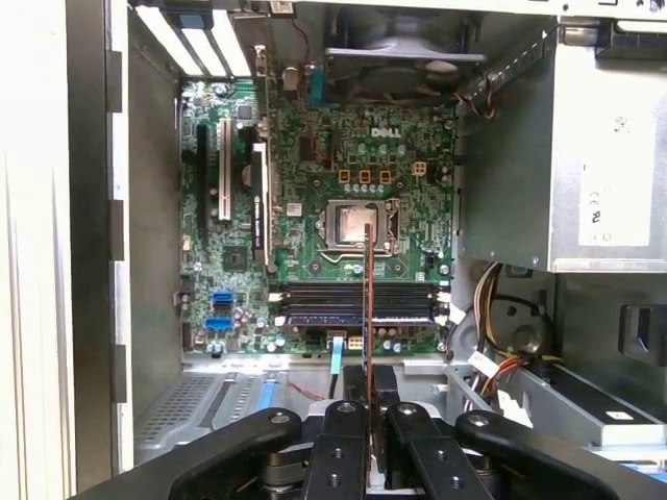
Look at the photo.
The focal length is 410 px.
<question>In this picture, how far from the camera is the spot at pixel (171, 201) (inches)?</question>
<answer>Somewhere near 13.7 in.</answer>
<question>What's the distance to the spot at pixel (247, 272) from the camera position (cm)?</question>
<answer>The spot at pixel (247, 272) sits about 37.2 cm away.</answer>
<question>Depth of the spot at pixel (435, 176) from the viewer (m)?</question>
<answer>It's about 0.375 m away.</answer>
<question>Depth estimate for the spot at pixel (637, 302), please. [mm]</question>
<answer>The spot at pixel (637, 302) sits about 282 mm away.</answer>
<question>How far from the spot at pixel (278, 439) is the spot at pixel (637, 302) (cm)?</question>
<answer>Looks like 28.6 cm.</answer>
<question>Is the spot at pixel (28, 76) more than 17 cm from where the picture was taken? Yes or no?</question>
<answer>Yes.</answer>
